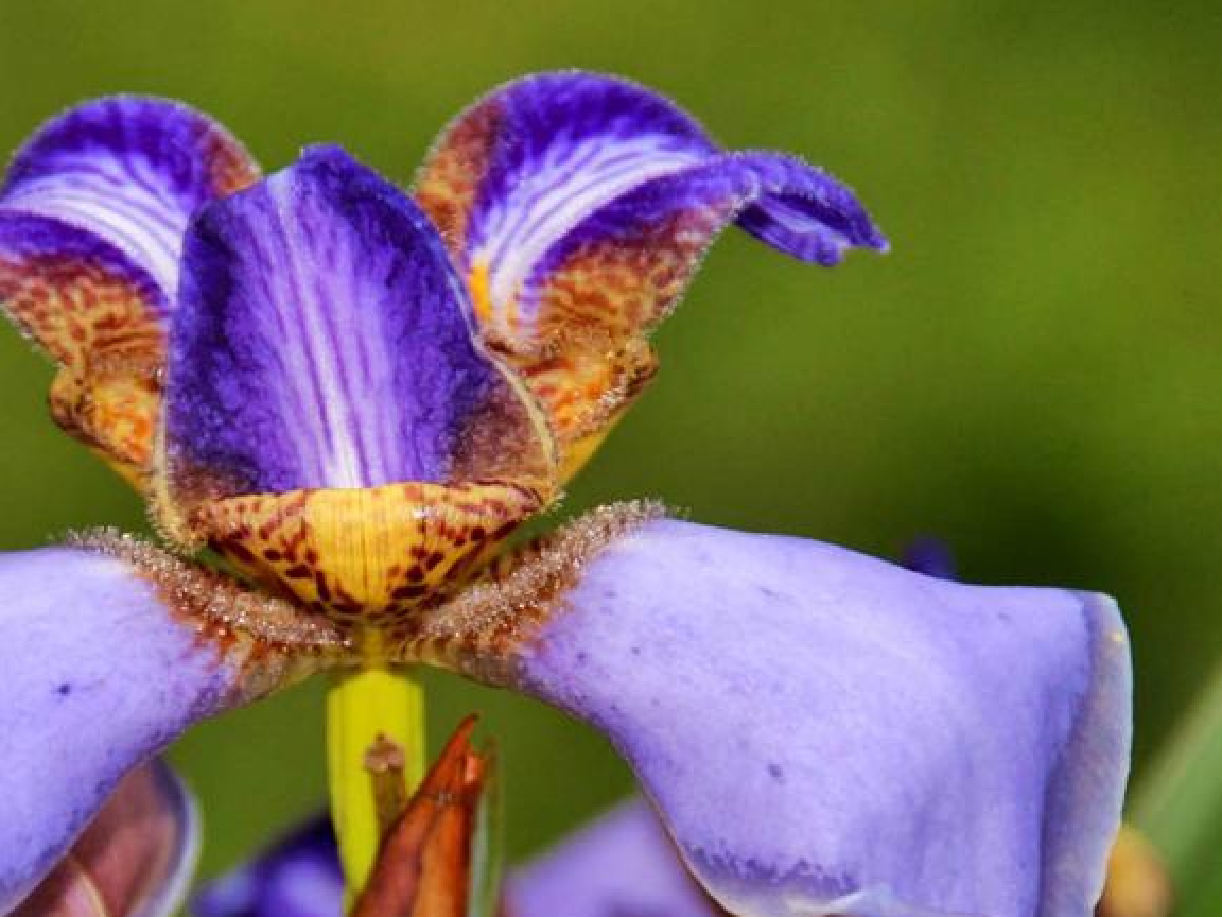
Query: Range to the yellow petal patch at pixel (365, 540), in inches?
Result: 8.6 inches.
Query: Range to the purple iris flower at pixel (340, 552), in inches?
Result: 8.6 inches.
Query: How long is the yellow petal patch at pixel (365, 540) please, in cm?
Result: About 1.5 centimetres, I think.
